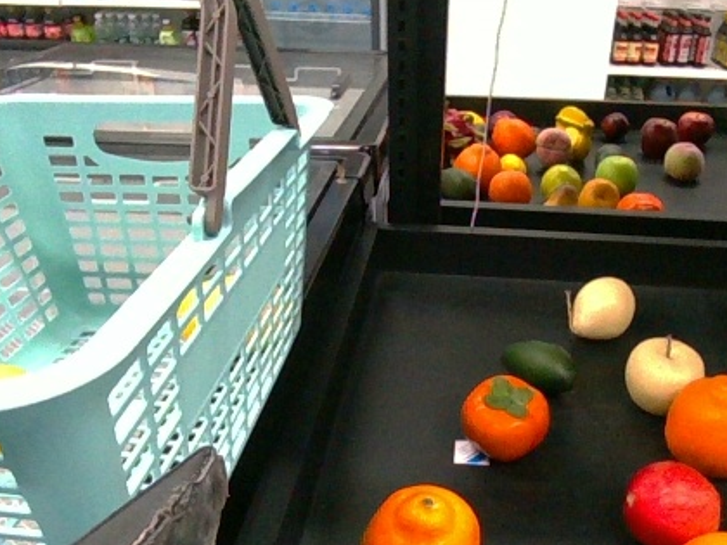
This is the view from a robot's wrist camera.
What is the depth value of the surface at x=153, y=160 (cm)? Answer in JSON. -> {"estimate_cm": 56.6}
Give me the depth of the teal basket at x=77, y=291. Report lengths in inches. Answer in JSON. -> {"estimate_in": 24.3}
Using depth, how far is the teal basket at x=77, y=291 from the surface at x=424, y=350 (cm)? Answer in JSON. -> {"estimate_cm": 40.6}
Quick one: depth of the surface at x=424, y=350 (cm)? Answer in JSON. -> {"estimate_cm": 85.3}
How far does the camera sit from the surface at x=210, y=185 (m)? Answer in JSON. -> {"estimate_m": 0.312}
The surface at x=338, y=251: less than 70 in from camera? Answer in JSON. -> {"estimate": true}
